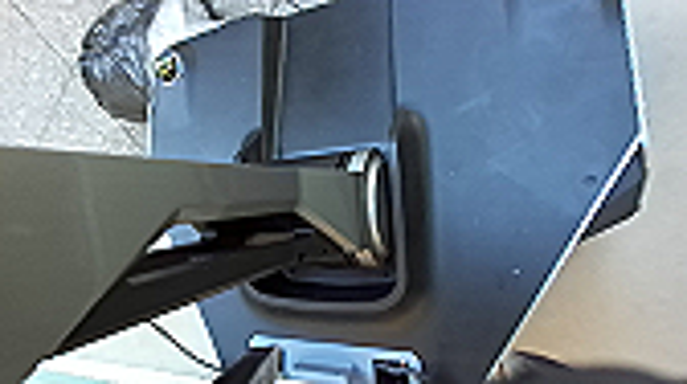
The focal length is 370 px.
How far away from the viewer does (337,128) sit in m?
0.485

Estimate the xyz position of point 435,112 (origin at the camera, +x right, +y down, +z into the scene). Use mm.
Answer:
(103, -89, 409)

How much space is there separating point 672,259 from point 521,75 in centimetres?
40.0

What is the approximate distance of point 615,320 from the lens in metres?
0.567

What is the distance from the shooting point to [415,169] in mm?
402

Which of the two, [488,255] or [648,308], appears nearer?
[488,255]

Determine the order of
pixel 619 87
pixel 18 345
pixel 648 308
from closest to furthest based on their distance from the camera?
pixel 18 345
pixel 619 87
pixel 648 308

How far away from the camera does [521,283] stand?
0.361 metres

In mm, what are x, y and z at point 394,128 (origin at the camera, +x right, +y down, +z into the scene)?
(58, -71, 412)

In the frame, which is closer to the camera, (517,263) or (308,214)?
(308,214)

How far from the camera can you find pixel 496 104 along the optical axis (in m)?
0.399

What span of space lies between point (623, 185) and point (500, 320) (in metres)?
0.169

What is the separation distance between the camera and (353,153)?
371mm

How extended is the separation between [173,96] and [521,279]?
1.758ft

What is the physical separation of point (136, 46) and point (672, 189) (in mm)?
900

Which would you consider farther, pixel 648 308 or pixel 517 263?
pixel 648 308

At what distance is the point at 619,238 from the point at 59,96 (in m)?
1.361

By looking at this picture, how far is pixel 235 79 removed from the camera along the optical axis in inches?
21.49

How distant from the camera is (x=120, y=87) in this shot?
2.283 feet

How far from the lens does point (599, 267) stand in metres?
0.580

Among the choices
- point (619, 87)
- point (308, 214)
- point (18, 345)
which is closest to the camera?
point (18, 345)

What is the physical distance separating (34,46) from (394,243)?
49.62 inches

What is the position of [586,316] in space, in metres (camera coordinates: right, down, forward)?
(0.385, 0.197, 0.582)
